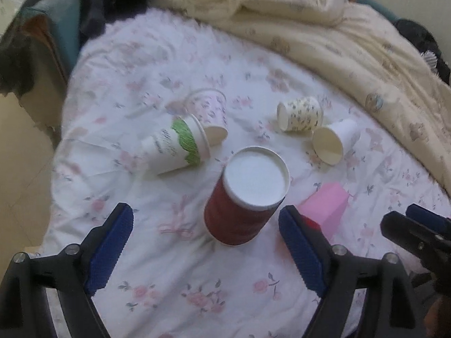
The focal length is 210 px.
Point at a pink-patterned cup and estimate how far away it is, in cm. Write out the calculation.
Location: (206, 104)
Opposite edges: (197, 90), (227, 135)
Apparent span = sqrt((227 - 197)^2 + (135 - 90)^2) = 54 px
True span: about 8.6 cm
Depth = focal length * true span / apparent span = 210 * 8.6 / 54 = 33.4 cm
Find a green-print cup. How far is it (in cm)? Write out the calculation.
Location: (182, 145)
Opposite edges: (145, 155), (205, 135)
Apparent span = sqrt((205 - 145)^2 + (155 - 135)^2) = 63 px
True span: about 8.3 cm
Depth = focal length * true span / apparent span = 210 * 8.3 / 63 = 27.7 cm
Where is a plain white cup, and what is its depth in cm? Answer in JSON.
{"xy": [332, 140], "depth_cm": 29.9}
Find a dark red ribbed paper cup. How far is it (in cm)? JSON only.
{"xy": [251, 186], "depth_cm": 16.7}
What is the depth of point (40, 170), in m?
0.823
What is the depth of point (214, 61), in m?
0.475
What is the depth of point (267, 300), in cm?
20.4
